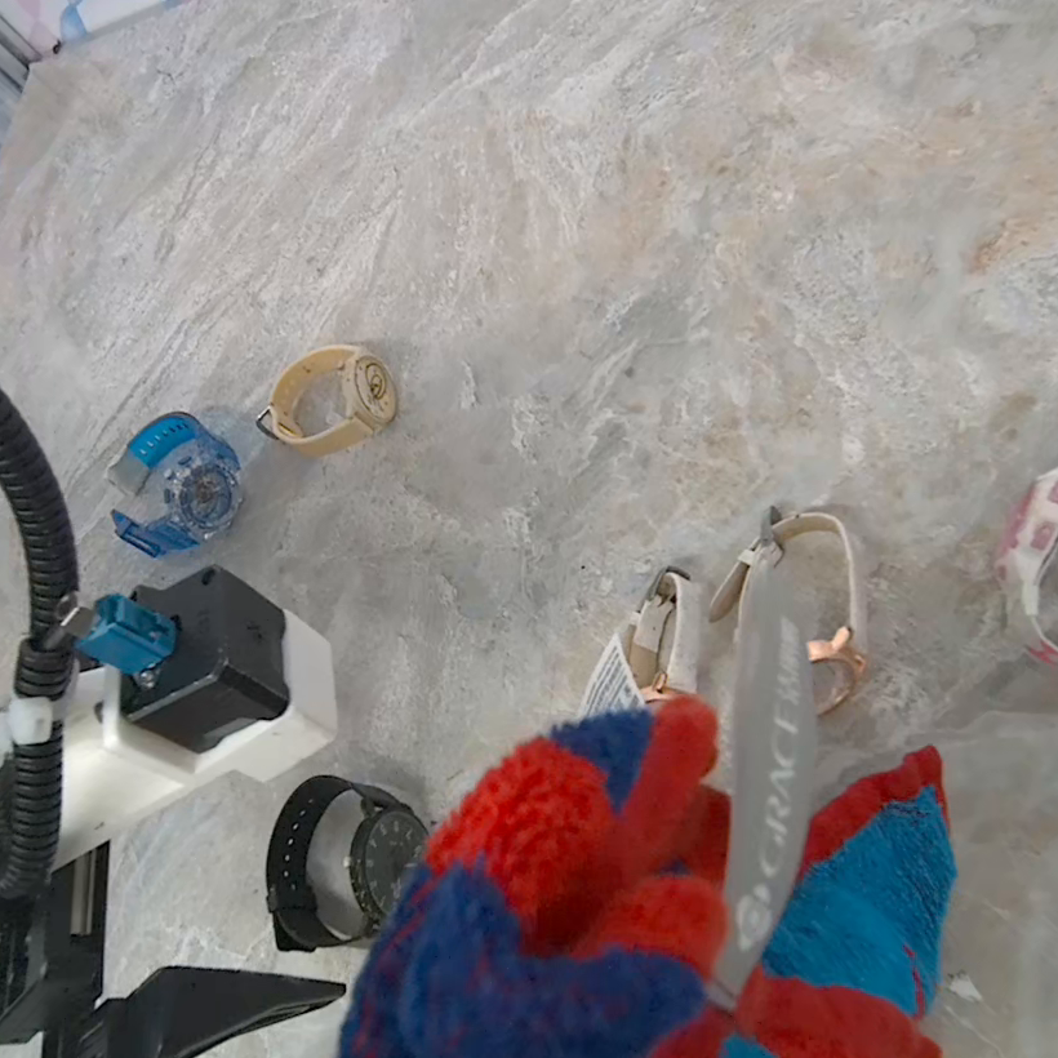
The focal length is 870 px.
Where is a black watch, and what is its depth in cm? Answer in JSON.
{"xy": [385, 850], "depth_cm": 32.5}
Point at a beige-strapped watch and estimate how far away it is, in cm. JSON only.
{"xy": [350, 361], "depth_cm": 40.3}
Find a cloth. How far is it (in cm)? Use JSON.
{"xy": [539, 1027], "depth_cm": 7.3}
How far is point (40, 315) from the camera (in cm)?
60.4
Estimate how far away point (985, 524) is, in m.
0.286
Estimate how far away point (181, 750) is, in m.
0.224
